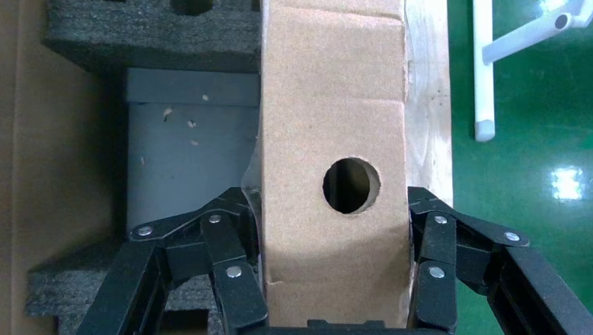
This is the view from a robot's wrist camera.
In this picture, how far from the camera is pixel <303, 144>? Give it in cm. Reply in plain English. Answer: The depth is 11.5 centimeters.
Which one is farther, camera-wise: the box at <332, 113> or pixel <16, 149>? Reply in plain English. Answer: I'd go with pixel <16, 149>.
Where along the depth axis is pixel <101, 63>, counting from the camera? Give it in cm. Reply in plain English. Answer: Approximately 38.2 centimeters.
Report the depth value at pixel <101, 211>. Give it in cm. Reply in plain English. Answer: Pixel <101, 211> sits about 43.2 centimeters away.
